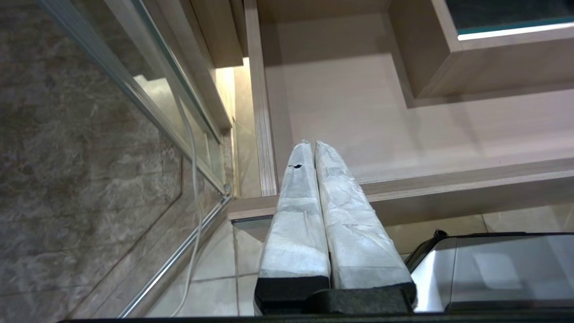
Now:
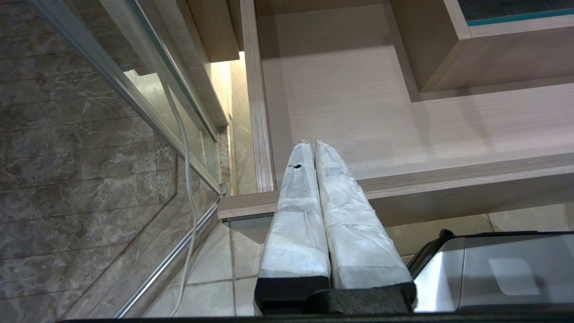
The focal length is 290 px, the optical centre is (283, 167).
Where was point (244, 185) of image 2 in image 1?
[246, 186]
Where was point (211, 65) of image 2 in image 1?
[216, 71]
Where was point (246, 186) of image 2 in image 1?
[249, 186]
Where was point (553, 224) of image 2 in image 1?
[545, 225]
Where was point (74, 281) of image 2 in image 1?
[84, 277]
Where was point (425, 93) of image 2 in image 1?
[420, 99]
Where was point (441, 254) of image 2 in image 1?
[434, 253]
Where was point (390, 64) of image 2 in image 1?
[388, 71]
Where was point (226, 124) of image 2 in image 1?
[229, 126]
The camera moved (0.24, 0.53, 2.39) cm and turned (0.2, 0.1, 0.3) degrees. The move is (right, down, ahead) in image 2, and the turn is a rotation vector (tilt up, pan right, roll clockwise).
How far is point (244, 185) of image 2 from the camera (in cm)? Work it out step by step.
In image 1: (246, 186)
Lens distortion: small
Corrected for the turn = (246, 186) rotated by (-0.2, -0.1, -0.3) degrees = (246, 187)
Parallax in x = 246 − 244 = 2 px, too small to triangulate
Estimated depth ≈ 67.9 cm
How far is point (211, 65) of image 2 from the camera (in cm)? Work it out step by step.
In image 1: (216, 71)
Lens distortion: small
Corrected for the turn = (216, 71) rotated by (-0.2, -0.1, -0.3) degrees = (215, 72)
Parallax in y = 72 − 65 = 7 px, too small to triangulate
Estimated depth ≈ 56.2 cm
